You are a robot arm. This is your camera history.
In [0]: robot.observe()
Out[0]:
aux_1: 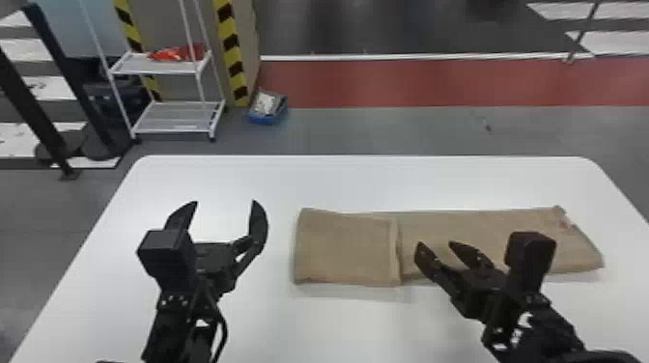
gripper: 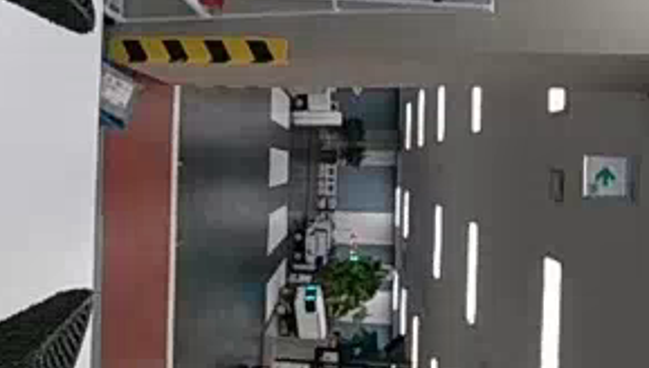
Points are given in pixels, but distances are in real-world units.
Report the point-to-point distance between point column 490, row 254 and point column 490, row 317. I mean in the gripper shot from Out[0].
69cm.
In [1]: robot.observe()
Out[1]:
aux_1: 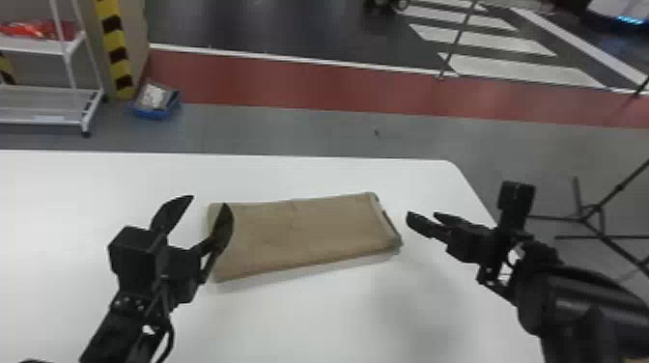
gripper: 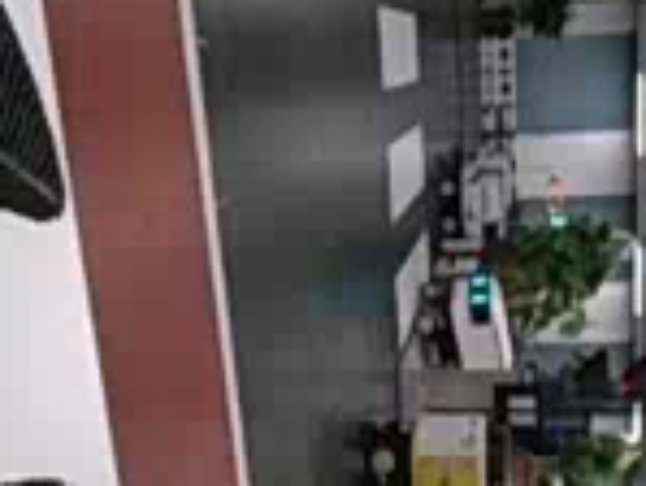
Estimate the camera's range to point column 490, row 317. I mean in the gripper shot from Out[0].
564cm.
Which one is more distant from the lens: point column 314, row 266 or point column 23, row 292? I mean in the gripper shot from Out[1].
Point column 314, row 266.
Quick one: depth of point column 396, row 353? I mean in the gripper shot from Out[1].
678cm.
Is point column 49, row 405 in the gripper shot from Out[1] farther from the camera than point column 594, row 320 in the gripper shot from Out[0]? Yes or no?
No.
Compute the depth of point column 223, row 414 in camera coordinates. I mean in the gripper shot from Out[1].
332cm.
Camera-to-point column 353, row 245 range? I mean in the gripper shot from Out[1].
550cm.
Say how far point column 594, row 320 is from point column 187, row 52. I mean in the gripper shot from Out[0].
304cm.
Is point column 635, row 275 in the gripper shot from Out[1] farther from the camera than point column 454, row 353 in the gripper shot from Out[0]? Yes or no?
Yes.
